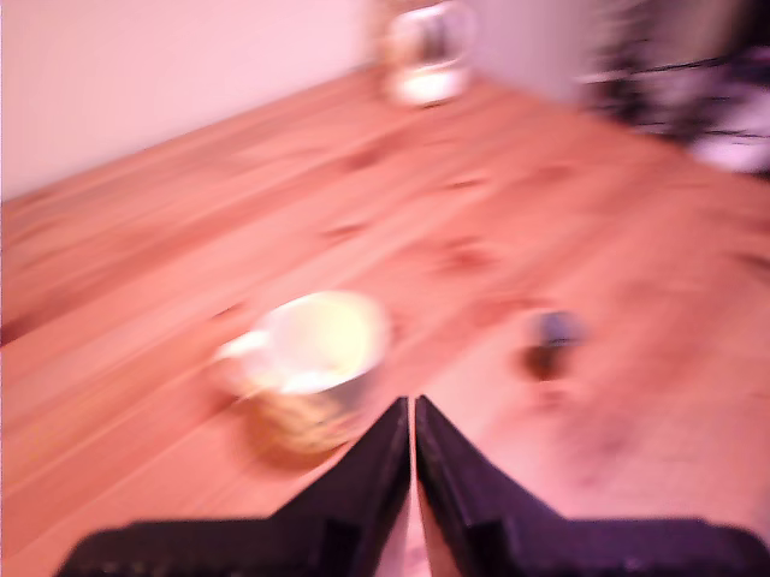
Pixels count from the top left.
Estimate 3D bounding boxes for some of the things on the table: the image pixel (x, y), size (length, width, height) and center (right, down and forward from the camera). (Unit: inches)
small dark blue object: [557, 328], [2.6, 1.1, 1.6], [5.7, 1.4, 17.6] in

